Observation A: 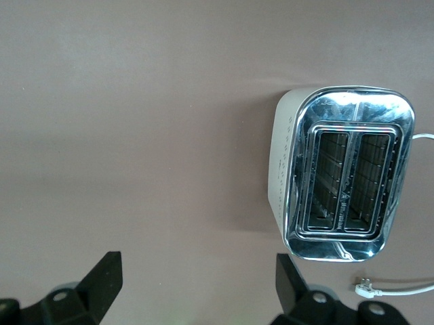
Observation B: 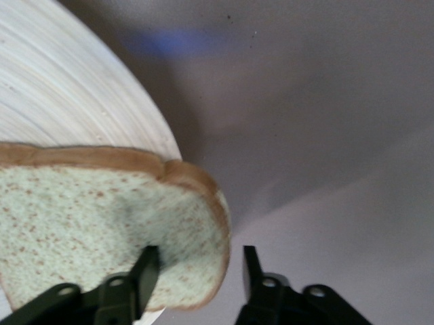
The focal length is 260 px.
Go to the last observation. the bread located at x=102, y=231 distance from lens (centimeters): 14.1
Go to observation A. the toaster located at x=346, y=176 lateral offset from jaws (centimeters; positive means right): +18.3
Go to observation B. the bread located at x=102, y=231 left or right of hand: left
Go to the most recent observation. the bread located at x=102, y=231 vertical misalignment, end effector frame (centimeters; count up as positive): +2.6
